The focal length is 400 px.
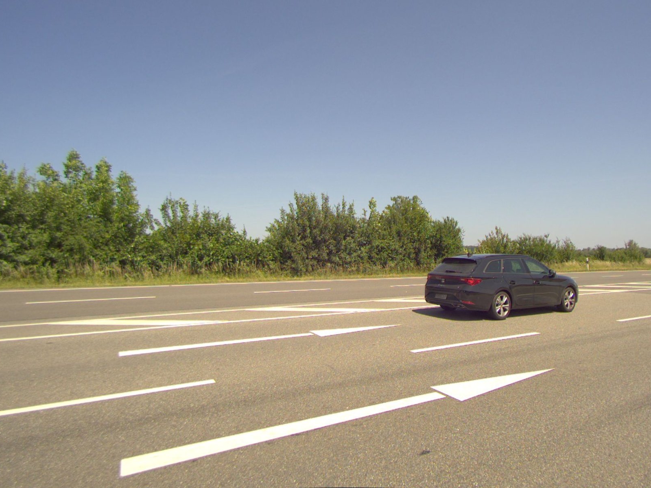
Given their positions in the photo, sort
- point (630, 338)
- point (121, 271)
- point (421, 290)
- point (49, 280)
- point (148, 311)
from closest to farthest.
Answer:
point (630, 338), point (421, 290), point (148, 311), point (49, 280), point (121, 271)

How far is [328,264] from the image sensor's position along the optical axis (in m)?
24.0

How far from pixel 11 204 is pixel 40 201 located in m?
1.03

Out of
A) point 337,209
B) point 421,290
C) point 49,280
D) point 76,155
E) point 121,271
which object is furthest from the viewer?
point 337,209

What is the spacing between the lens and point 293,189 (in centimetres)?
2440

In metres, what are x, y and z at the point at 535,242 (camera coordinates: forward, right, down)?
(34.62, 18.77, -0.10)

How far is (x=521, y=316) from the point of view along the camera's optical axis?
29.1ft

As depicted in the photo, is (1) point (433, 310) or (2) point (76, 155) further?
(2) point (76, 155)

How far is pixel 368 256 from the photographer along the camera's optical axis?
81.9ft

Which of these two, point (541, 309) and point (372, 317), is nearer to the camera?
point (372, 317)

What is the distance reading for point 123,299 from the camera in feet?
36.6

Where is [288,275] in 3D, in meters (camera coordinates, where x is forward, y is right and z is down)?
(20.42, -1.83, 1.52)

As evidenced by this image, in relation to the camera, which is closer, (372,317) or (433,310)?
(372,317)

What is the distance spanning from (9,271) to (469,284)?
684 inches

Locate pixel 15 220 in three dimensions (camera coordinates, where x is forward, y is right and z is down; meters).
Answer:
(17.47, -12.81, -0.95)

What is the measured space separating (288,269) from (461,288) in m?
15.5

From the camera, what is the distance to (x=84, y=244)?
58.5ft

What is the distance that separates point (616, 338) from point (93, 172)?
73.2ft

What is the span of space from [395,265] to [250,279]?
11.1 meters

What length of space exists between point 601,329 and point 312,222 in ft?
58.9

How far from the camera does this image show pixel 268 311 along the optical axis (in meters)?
9.50

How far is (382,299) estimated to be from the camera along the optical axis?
11235 mm

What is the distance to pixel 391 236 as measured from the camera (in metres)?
26.1
